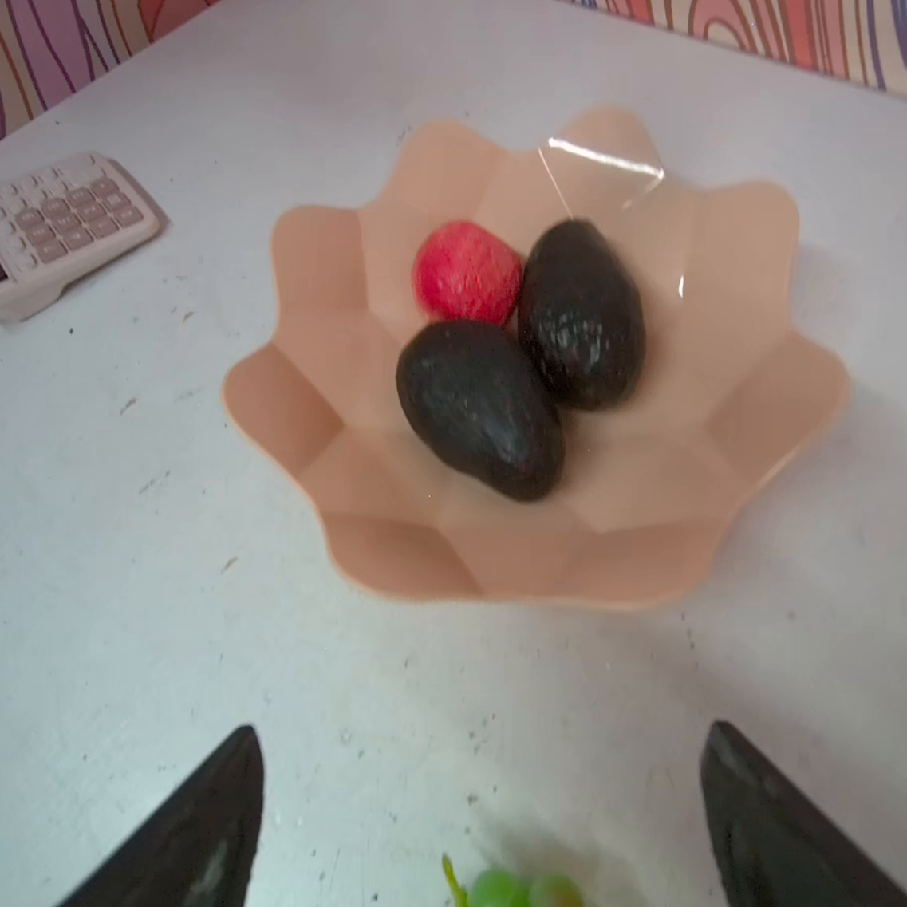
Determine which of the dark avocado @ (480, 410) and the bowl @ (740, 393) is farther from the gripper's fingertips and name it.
the bowl
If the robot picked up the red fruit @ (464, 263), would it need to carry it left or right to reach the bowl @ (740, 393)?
right
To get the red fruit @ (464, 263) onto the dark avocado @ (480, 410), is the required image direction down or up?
down
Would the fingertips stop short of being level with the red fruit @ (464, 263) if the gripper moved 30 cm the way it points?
nope
